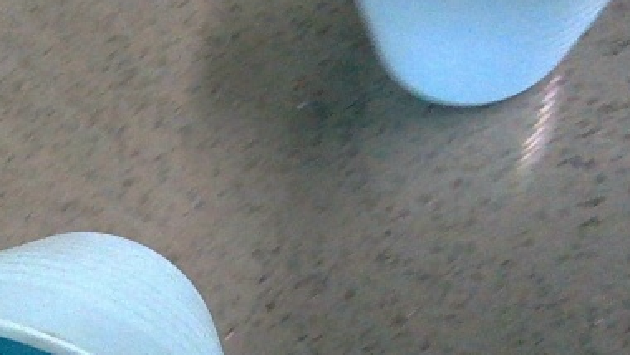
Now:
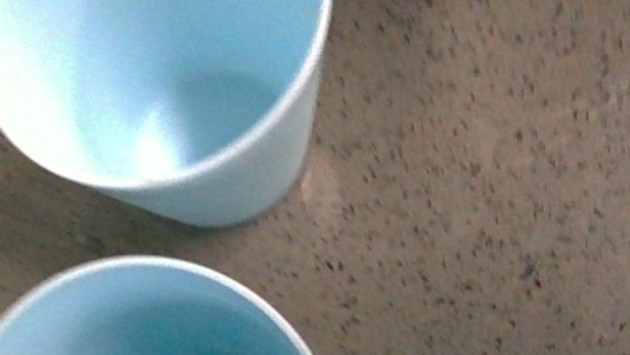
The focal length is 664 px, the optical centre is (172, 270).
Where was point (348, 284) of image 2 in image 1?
[591, 184]
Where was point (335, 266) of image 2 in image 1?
[579, 163]
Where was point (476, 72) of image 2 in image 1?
out of view
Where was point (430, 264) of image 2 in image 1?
out of view
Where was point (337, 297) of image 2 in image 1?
[575, 195]
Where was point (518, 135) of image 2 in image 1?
out of view
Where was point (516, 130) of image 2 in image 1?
out of view
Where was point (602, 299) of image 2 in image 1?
out of view
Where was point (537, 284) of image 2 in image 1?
out of view
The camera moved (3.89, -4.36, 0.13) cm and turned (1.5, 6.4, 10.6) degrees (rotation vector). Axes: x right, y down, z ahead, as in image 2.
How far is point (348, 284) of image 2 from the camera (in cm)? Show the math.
Match in image 1: (591, 184)
Lens distortion: small
With the camera's turn undone = (591, 184) rotated by (-1.5, -6.4, -10.6) degrees = (473, 142)
Disparity in y = 142 - 284 = -142 px
Pixels from centre = 142 - 270 = -128 px
Depth = (focal length * move down - pixels from centre * move ahead) / disparity = (664 * (-4.36) - (-128) * 0.13) / (-142) = (-2895.04 - (-16.64)) / (-142) = -2878.4 / (-142) = 20.3 cm
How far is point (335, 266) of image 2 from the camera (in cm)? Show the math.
Match in image 1: (579, 163)
Lens distortion: small
With the camera's turn undone = (579, 163) rotated by (-1.5, -6.4, -10.6) degrees = (459, 124)
Disparity in y = 124 - 266 = -142 px
Pixels from centre = 124 - 270 = -146 px
Depth = (focal length * move down - pixels from centre * move ahead) / disparity = (664 * (-4.36) - (-146) * 0.13) / (-142) = (-2895.04 - (-18.98)) / (-142) = -2876.06 / (-142) = 20.3 cm
